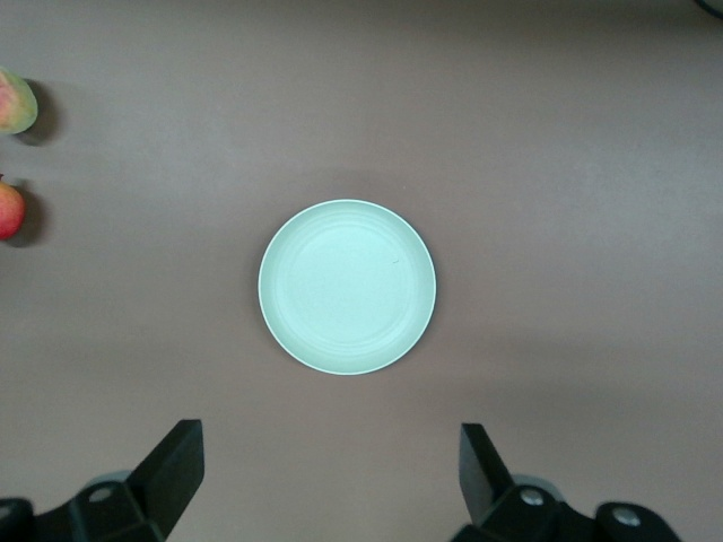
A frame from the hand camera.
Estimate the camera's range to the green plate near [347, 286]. It's roughly 22.7 inches from the lens.
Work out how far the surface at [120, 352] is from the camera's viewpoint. 23.5 inches or so.
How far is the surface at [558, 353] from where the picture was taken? 23.1 inches from the camera.
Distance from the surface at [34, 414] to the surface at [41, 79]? roughly 17.9 inches
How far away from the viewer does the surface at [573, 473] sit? About 23.7 inches from the camera.
